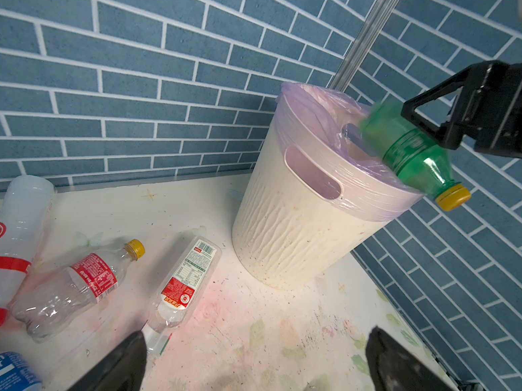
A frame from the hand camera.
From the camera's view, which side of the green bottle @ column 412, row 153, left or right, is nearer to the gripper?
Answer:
left
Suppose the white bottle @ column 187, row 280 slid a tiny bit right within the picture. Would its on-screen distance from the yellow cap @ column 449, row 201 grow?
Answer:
no
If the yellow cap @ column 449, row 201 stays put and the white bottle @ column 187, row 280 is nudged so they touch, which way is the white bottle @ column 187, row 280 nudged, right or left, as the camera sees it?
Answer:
right
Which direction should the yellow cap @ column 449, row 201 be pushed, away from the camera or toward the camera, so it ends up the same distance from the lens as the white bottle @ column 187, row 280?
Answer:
away from the camera
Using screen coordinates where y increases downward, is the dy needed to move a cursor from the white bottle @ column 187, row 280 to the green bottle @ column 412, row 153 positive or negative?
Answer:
negative
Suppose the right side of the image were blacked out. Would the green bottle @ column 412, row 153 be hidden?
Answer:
yes
